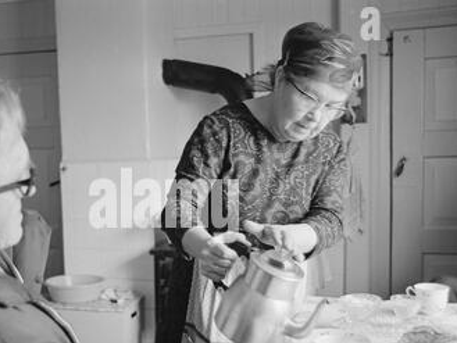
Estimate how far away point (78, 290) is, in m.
3.50
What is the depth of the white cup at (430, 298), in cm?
159.7
